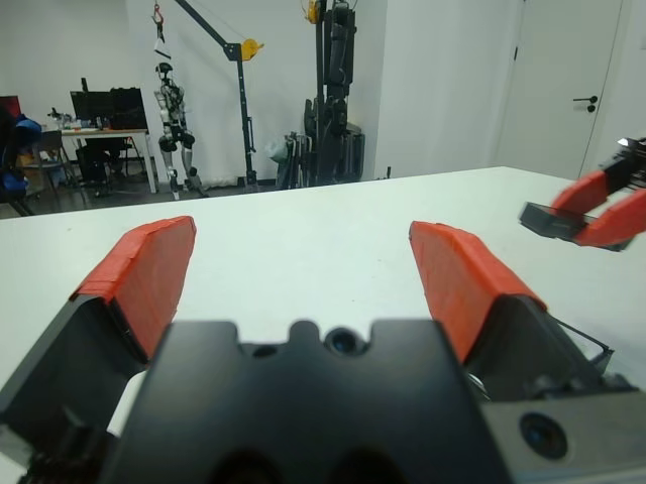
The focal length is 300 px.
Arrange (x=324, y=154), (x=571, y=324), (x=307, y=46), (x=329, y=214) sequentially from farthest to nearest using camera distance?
1. (x=307, y=46)
2. (x=324, y=154)
3. (x=329, y=214)
4. (x=571, y=324)

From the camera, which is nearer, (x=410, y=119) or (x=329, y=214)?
(x=329, y=214)

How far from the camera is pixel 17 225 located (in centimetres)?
46.7

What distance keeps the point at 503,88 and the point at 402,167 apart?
3.261 ft

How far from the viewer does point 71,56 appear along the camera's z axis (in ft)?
9.515

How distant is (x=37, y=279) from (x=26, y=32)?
3.971m

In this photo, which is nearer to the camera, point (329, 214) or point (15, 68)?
point (329, 214)

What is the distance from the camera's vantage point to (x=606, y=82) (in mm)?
1687

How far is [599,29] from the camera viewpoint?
1.669 metres

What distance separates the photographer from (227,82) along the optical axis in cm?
271.4

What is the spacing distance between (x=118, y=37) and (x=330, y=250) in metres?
3.760

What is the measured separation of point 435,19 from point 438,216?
236.9 centimetres

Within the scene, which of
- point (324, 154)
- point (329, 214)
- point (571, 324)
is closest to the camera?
point (571, 324)

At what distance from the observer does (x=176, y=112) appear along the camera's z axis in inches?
89.14

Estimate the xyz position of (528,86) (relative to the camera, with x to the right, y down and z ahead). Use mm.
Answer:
(1643, -1226, 2188)

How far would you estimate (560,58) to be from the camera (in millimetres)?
1929

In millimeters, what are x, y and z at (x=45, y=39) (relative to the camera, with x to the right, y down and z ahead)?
(-2470, -2051, 2798)

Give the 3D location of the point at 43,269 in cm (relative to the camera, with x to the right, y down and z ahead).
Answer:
(-29.6, 1.8, 34.2)

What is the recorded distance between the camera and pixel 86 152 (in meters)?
3.063

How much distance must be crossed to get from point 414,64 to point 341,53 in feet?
3.303

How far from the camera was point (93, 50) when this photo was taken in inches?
115.04

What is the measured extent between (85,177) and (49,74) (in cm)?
103.2
